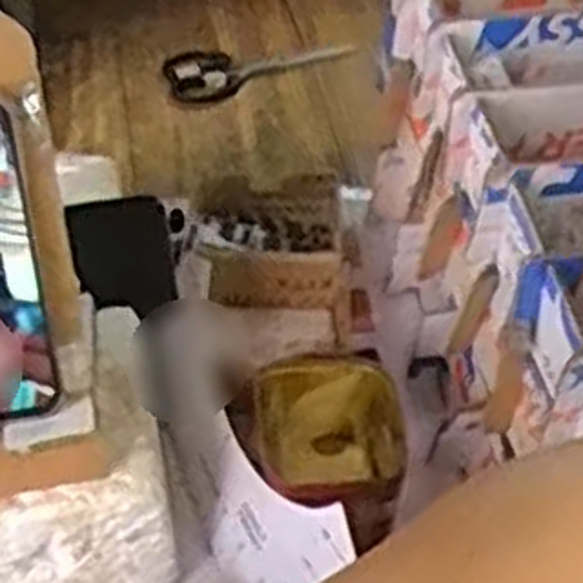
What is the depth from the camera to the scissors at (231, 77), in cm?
113.7
